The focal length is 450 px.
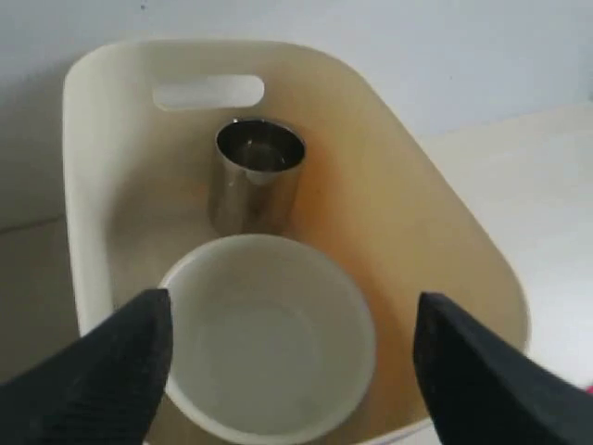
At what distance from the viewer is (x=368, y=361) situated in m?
0.24

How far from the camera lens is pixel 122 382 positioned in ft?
0.29

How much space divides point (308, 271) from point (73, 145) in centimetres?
14.8

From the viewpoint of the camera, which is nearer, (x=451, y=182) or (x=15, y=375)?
(x=15, y=375)

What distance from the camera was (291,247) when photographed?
28.2 cm

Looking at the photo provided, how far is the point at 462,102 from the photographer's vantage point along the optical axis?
49.9 cm

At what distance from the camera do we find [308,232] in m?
0.37

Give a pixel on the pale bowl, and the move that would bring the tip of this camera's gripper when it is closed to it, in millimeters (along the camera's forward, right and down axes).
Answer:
[270, 343], offset (156, -17, 53)

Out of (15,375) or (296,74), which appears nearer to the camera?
(15,375)

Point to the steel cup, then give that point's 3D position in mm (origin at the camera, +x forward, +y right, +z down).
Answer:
[255,186], at (314, -27, -11)

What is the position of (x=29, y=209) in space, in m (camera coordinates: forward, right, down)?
(0.327, -0.189, 0.005)

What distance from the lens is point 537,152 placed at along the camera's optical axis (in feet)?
1.78

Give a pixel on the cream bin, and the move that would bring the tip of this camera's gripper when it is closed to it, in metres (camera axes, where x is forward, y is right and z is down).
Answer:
[94,139], offset (0.146, -0.118, -0.068)

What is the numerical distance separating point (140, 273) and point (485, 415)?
0.28 m

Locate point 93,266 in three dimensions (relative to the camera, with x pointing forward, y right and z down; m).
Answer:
(0.213, -0.093, 0.030)

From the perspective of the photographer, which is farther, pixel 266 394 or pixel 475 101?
pixel 475 101

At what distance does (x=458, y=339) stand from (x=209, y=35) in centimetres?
25.7

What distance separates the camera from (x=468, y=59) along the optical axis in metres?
0.44

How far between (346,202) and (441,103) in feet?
0.72

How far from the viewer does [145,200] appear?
0.35 m
